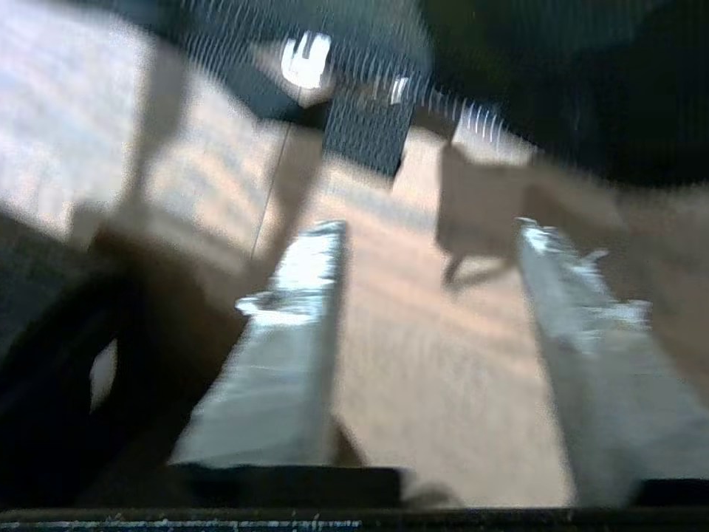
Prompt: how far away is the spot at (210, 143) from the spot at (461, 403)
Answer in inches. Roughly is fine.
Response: They're about 10 in apart.

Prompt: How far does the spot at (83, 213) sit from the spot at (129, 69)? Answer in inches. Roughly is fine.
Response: Straight line: 5 in.

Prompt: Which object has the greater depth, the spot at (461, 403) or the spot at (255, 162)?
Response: the spot at (461, 403)

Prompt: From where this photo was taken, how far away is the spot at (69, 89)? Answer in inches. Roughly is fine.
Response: About 12 in.

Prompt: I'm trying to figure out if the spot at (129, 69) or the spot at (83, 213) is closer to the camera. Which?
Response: The spot at (129, 69) is nearer.

